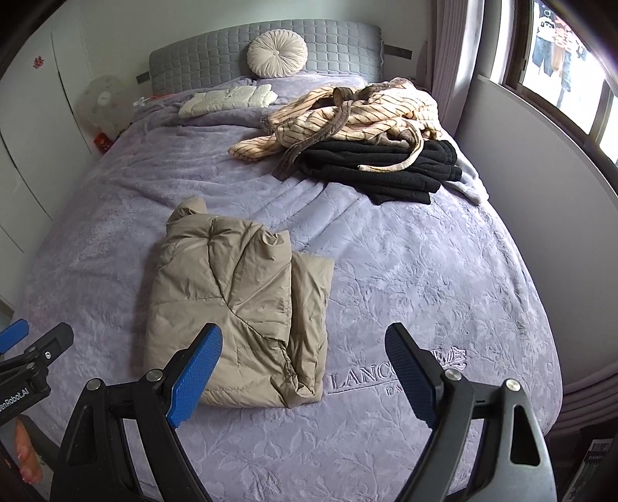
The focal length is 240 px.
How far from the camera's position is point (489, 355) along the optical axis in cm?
30.3

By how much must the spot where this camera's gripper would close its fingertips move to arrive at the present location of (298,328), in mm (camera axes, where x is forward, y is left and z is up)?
(172, 10, -46)

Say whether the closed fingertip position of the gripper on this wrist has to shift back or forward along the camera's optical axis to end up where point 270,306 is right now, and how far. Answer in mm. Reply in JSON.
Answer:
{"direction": "forward", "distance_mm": 171}

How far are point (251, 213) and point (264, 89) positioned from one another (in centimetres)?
69.9

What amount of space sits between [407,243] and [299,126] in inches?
14.66

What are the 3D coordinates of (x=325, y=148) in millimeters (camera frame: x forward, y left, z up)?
(526, -48, 279)

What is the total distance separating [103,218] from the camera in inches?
20.59

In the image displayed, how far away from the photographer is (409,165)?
513mm

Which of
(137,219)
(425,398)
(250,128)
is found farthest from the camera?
(250,128)

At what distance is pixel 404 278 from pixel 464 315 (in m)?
0.138

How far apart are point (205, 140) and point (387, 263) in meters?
0.748

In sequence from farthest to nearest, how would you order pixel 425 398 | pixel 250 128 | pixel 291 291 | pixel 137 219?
pixel 250 128 → pixel 137 219 → pixel 291 291 → pixel 425 398

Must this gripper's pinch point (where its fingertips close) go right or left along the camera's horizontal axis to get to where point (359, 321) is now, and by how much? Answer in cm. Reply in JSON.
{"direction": "right", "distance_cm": 8.6}

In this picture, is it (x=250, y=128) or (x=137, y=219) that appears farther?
(x=250, y=128)

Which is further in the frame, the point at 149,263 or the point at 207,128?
the point at 207,128

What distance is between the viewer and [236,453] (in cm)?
24.3

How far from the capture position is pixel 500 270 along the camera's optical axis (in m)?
0.387

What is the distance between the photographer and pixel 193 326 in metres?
0.281

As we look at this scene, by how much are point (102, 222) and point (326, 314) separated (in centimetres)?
68.3

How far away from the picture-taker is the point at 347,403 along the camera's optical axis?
0.958 ft

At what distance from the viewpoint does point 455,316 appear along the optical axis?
362 millimetres

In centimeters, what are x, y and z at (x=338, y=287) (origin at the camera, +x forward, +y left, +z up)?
(40.6, -5.8, -4.0)

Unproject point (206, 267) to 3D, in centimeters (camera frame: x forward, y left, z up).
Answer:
(32.5, 14.3, -0.3)

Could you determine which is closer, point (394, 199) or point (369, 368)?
point (369, 368)

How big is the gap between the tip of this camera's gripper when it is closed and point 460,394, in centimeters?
8.7

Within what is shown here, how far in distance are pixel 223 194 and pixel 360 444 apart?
0.564 metres

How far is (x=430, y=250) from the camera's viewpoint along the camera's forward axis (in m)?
0.443
